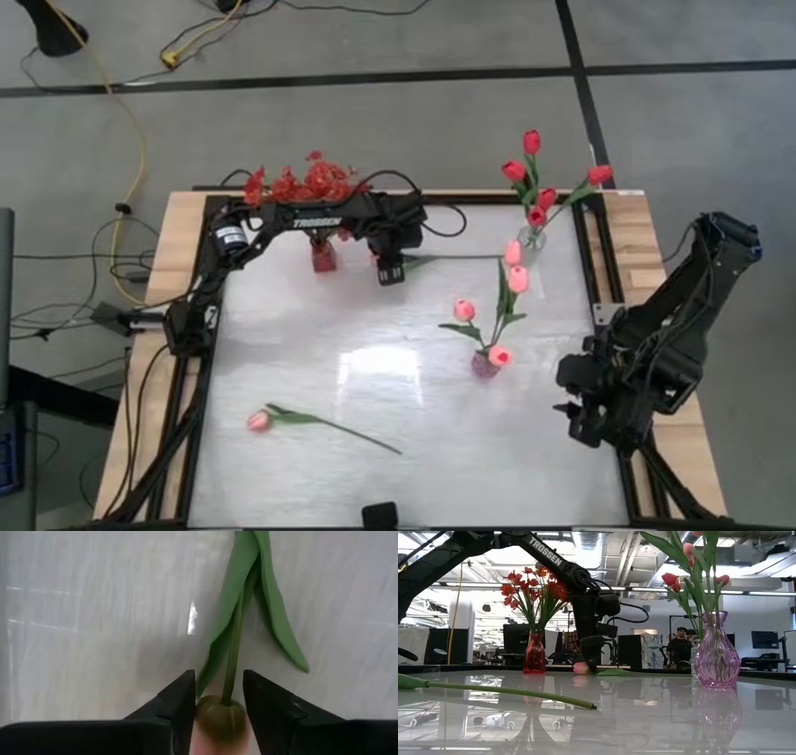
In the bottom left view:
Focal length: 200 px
- Tell me how to nudge the arm so it's aiming right at the stem at (233, 649). No need to be exact.
- Right by 6mm / up by 18mm
- camera to the stem at (233, 649) distance pls
[A] 206mm
[B] 102mm
- [B]
